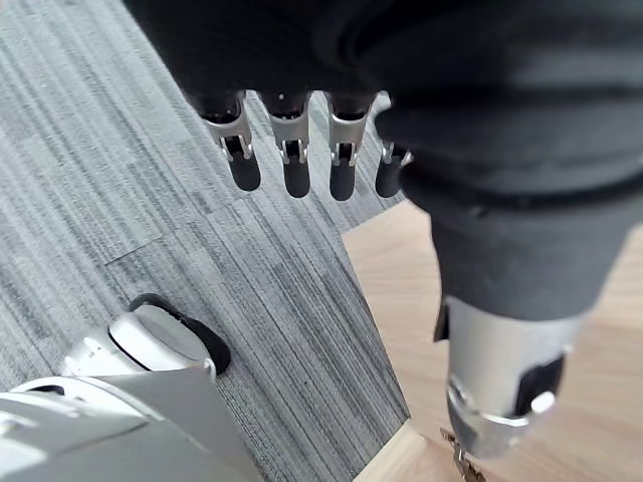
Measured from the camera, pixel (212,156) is 60.6 cm away.
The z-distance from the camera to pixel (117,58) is 57.1 cm.
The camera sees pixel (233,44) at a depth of 5.9 cm.
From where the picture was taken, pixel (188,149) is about 59.0 cm away.
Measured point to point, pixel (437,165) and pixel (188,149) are 64.1 cm apart.
